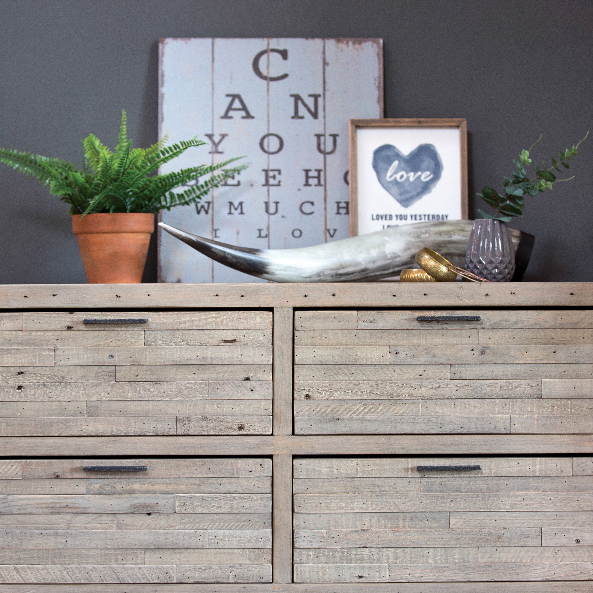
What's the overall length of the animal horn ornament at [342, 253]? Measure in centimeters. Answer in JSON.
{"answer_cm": 61}
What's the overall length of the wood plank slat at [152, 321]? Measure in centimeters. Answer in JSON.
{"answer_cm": 39}
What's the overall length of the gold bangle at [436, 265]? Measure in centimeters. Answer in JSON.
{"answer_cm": 8}
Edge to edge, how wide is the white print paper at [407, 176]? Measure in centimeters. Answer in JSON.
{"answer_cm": 19}
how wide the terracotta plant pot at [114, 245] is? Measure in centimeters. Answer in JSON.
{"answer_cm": 12}
